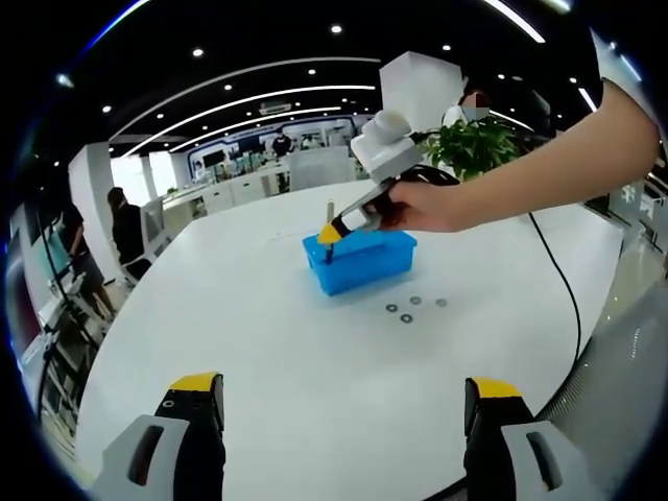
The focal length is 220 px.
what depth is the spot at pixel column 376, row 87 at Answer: The spot at pixel column 376, row 87 lies at roughly 380.9 cm from the camera.
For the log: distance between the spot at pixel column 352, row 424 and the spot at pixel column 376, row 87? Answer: Between the spot at pixel column 352, row 424 and the spot at pixel column 376, row 87, the distance is 576.7 cm.
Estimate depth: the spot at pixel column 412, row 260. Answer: In this image, the depth of the spot at pixel column 412, row 260 is roughly 40.2 cm.
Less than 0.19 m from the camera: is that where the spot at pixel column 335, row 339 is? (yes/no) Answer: No
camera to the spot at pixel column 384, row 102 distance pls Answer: The spot at pixel column 384, row 102 has a depth from the camera of 300.2 cm.
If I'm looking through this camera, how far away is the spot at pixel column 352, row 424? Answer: Relative to the camera, the spot at pixel column 352, row 424 sits at a depth of 17.3 cm.
